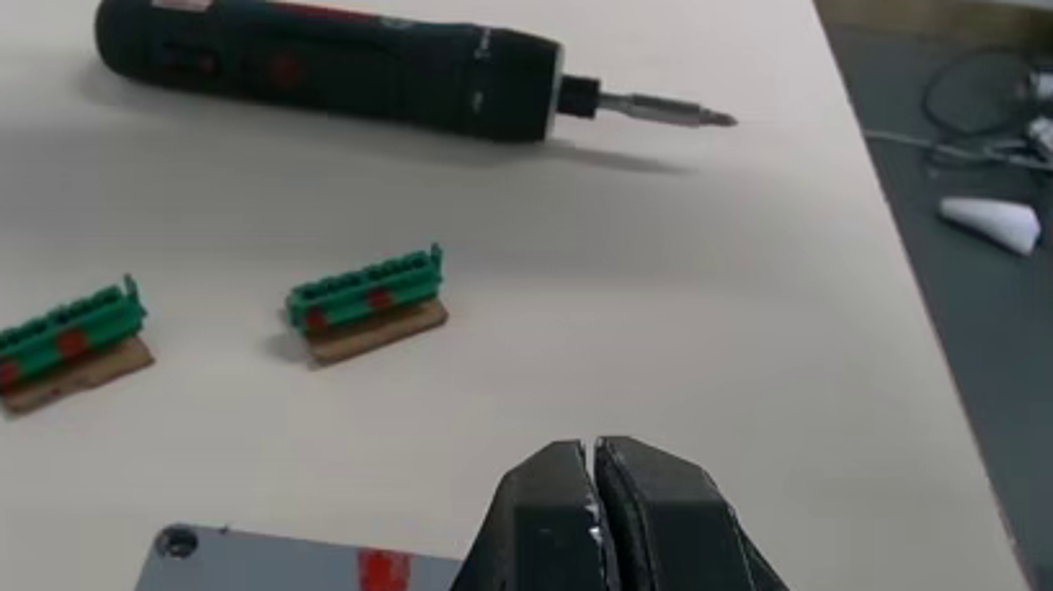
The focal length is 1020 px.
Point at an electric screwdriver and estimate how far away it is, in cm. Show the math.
Position in the image: (455, 78)
Edge pixels: (95, 19), (735, 123)
Size in the image = sqrt((735 - 95)**2 + (123 - 19)**2) = 648 px
Real size ~ 21.9 cm
Distance = focal length * real size / size in the image = 1020 * 21.9 / 648 = 34.5 cm
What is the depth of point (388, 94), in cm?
34.1
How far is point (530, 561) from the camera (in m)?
0.071
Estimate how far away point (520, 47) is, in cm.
32.9
